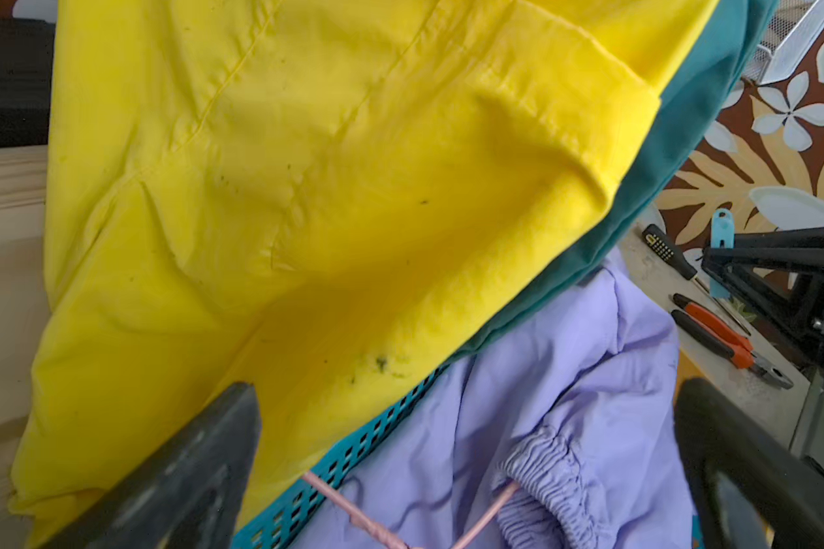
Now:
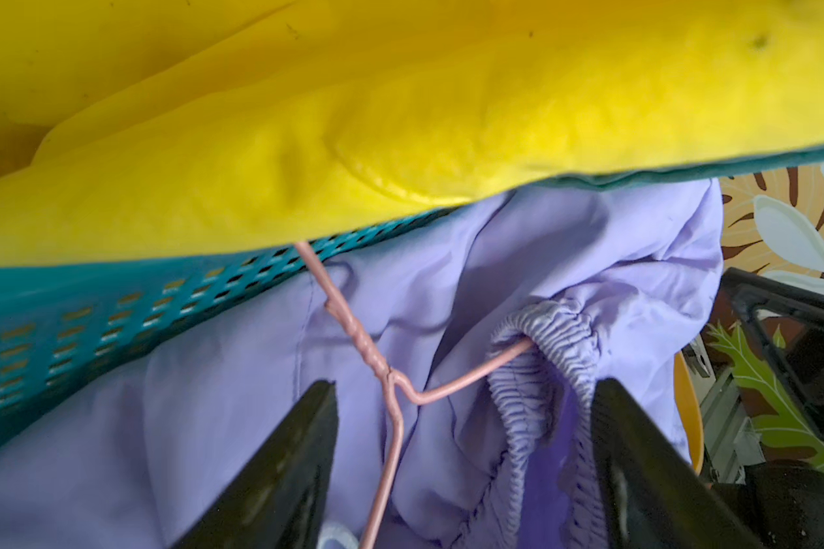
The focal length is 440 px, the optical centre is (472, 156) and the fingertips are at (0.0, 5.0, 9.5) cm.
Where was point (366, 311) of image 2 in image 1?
[380, 510]
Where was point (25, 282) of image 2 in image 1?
out of view
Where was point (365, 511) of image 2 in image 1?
out of view
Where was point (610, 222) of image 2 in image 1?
[555, 345]
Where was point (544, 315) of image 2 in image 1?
[521, 455]
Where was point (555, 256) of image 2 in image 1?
[523, 395]
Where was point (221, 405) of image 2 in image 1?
out of view
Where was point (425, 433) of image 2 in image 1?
out of view
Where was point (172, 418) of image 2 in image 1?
out of view
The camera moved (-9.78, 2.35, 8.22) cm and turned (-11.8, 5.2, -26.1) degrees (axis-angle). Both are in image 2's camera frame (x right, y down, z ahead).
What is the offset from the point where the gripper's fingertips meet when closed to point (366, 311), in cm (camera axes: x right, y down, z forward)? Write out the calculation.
Match in image 1: (380, 510)
Lens distortion: small
Corrected for the turn = (380, 510) rotated by (11.8, -5.2, 26.1) degrees = (235, 317)
Parallax in x = 235 - 366 = -131 px
Pixels from centre = 235 - 472 = -237 px
Depth = (focal length × move right - pixels from centre × move ahead) / parallax = (440 × (-9.78) - (-237) × 8.22) / (-131) = (-4303.2 - (-1948.14)) / (-131) = -2355.06 / (-131) = 18.0 cm
Right of the camera ≈ -4.3 cm
Down from the camera ≈ 5.9 cm
Offset = (right, down, depth) - fingertips = (-4.3, 5.9, 18.0) - (0.0, 5.0, 9.5) = (-4.3, 0.9, 8.5) cm
Between the fingers? no
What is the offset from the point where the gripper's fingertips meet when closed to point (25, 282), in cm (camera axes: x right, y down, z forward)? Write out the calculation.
Match in image 1: out of view, so can't triangulate
Depth by eye ≈ 8.9 cm
Right of the camera = (x - centre x) × depth / focal length = (25 - 472) × 8.9 / 440 = -9.0 cm
Down from the camera = (y - centre y) × depth / focal length = (282 - 156) × 8.9 / 440 = 2.5 cm
Offset = (right, down, depth) - fingertips = (-9.0, 2.5, 8.9) - (0.0, 5.0, 9.5) = (-9.0, -2.5, -0.6) cm
Between the fingers? no
